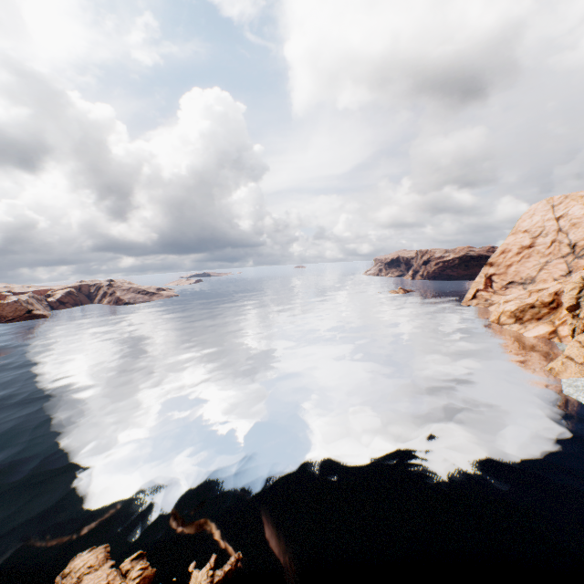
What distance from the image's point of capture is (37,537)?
1844cm

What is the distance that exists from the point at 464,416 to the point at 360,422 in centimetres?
1008

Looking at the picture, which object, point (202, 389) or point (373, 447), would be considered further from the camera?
point (202, 389)

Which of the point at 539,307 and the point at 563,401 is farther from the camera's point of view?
the point at 539,307

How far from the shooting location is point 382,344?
51.6m

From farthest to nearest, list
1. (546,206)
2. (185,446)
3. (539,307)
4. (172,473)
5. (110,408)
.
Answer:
(546,206)
(539,307)
(110,408)
(185,446)
(172,473)

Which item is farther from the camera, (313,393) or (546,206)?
(546,206)

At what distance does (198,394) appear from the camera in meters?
36.7

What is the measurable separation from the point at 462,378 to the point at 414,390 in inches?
287

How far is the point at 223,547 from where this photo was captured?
17031 mm

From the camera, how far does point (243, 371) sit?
142ft

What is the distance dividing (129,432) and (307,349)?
2913 centimetres

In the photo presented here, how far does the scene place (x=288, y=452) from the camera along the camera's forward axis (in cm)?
2494

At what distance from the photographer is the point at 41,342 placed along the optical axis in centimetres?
6869

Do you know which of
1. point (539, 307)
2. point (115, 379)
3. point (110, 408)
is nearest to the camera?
point (110, 408)

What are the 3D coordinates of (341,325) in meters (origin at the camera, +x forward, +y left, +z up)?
(66.88, -11.39, -7.63)

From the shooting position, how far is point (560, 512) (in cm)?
1791

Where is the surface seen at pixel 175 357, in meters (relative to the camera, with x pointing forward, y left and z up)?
(51.84, 20.66, -11.58)

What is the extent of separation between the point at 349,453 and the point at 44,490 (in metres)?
24.0

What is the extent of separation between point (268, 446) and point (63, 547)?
1444 centimetres

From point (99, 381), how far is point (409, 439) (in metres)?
42.2

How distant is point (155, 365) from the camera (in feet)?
159

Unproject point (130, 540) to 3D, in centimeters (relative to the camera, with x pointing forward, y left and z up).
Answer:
(1784, 990, -1520)
